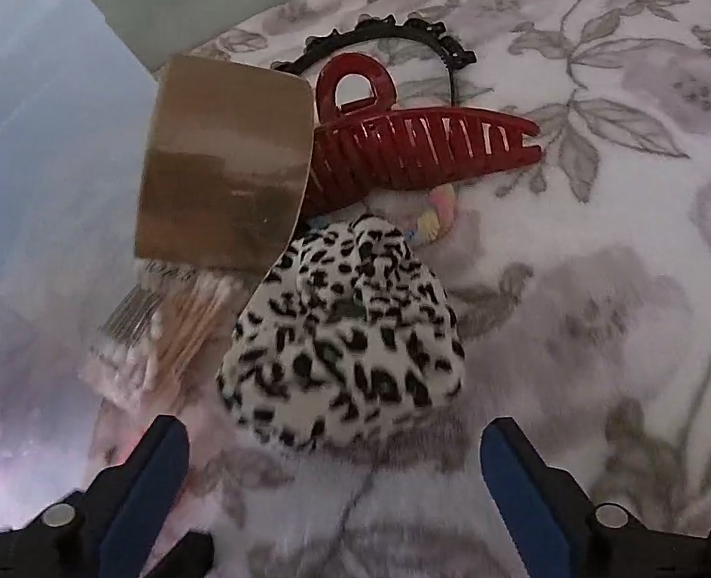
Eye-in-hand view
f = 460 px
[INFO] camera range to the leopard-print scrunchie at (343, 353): 12.1 centimetres
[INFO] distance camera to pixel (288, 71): 26.2 centimetres
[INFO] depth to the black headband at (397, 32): 24.3 centimetres
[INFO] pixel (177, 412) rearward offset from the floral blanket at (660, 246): 5.1 centimetres
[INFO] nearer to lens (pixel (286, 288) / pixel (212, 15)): pixel (286, 288)
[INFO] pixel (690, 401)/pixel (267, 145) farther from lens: pixel (267, 145)
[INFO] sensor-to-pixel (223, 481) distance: 16.1 centimetres
